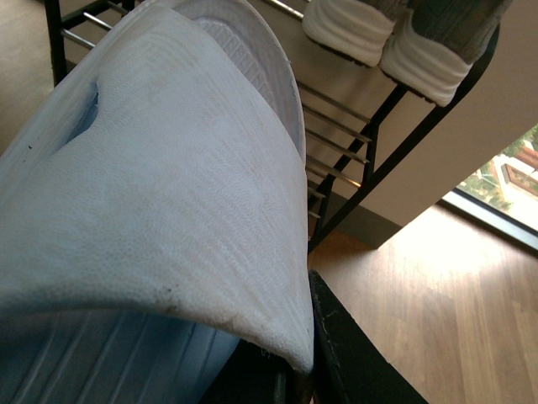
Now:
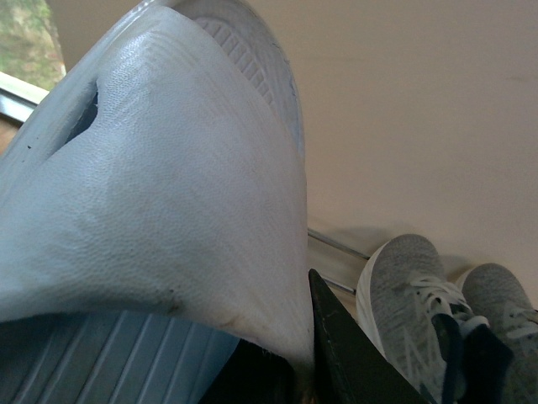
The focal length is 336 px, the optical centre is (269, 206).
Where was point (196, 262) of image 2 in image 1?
moved
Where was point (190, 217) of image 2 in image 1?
moved
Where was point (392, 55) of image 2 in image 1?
out of view
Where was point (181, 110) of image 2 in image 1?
moved
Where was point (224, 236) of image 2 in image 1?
moved
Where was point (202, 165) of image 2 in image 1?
moved
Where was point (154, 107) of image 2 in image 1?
moved
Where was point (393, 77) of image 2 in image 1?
out of view
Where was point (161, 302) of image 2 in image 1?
on the gripper
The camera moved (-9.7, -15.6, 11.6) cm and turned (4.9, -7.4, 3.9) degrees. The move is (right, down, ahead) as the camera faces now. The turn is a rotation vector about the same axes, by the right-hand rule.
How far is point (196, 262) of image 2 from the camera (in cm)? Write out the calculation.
Same point in image 1: it moved, so can't triangulate
Estimated depth ~ 5.8 cm
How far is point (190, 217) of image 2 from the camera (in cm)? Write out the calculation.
Same point in image 1: it moved, so can't triangulate
Estimated depth ~ 6.0 cm
